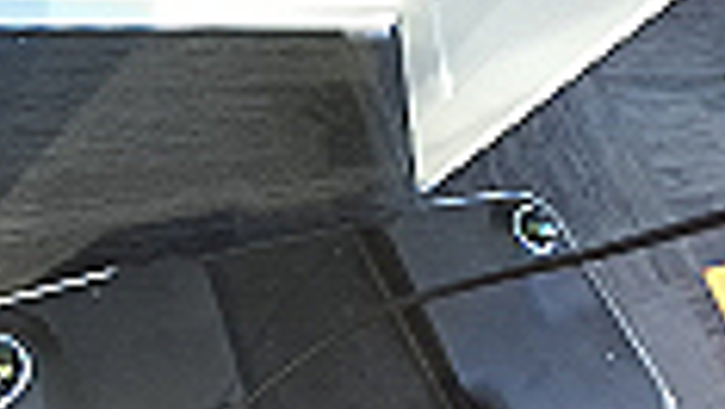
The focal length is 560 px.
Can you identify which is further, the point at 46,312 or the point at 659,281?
the point at 659,281

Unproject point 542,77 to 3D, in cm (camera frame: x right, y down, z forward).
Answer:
(21.9, -15.7, 70.8)

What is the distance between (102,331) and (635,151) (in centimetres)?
119.3

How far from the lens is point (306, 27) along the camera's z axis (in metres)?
1.014

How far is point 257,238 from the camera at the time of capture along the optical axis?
31.72 inches

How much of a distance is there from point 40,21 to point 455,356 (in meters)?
0.740

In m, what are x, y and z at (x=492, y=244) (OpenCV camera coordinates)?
(0.142, 0.044, 0.633)

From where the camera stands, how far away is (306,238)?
0.599 meters

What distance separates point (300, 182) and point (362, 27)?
36.9 cm

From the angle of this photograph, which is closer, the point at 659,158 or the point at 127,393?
the point at 127,393

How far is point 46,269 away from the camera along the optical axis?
657mm

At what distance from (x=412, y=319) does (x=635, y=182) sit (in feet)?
2.836

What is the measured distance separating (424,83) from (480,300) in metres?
0.476

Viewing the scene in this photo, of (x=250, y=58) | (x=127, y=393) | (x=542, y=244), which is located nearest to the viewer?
(x=127, y=393)

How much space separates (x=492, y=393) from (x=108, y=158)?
0.576 metres

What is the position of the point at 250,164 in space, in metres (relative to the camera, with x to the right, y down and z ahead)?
(-0.174, -0.063, 0.851)

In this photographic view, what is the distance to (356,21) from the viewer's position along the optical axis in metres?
1.044

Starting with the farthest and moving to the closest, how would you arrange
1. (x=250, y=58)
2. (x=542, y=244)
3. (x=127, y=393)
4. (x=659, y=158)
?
(x=659, y=158) → (x=250, y=58) → (x=542, y=244) → (x=127, y=393)

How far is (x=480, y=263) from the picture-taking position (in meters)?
0.615

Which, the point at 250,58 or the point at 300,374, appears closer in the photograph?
the point at 300,374

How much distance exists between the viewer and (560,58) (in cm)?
67.8

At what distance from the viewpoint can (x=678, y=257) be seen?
119.0cm

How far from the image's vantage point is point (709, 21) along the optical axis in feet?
5.525
